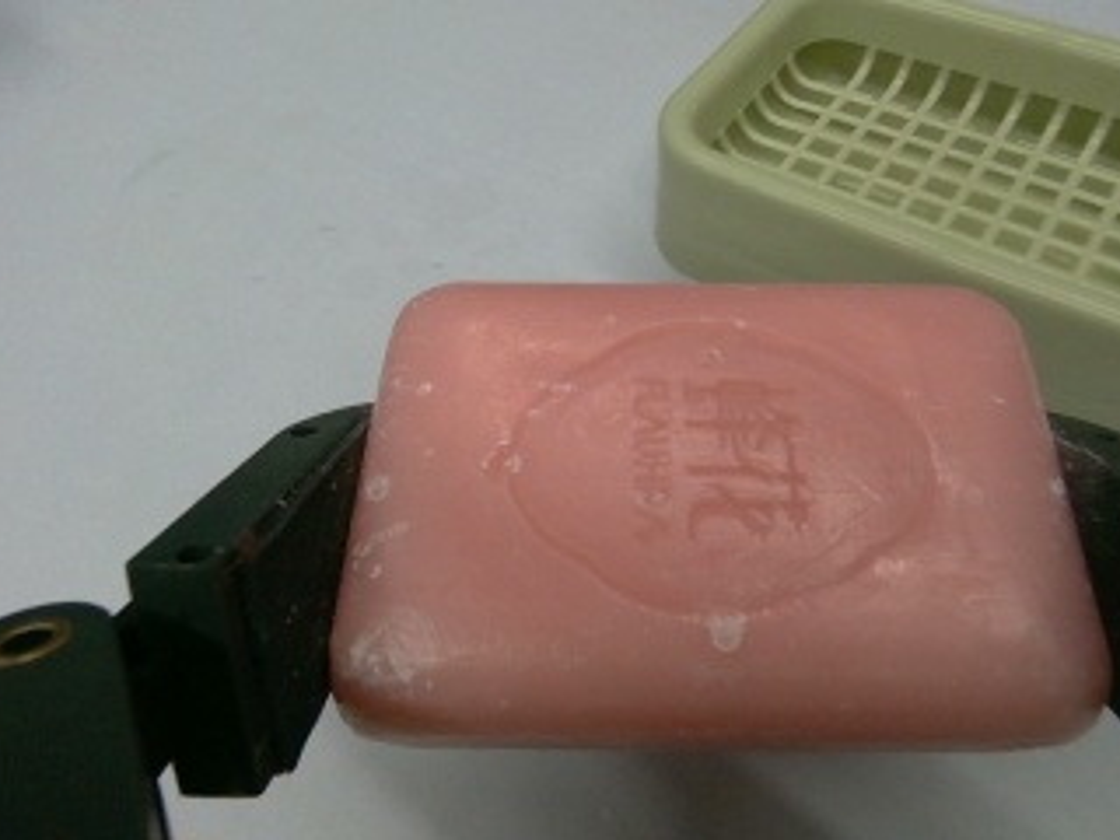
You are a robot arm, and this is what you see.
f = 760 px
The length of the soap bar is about 2.9 inches.
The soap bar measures 1.9 inches across.
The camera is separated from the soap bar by 2.9 inches.
